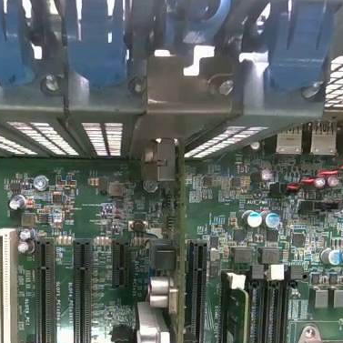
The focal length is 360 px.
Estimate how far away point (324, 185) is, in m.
0.188
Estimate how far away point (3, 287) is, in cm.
18.4
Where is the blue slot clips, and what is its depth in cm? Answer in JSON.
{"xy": [98, 41], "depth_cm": 6.9}
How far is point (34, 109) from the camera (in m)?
0.084
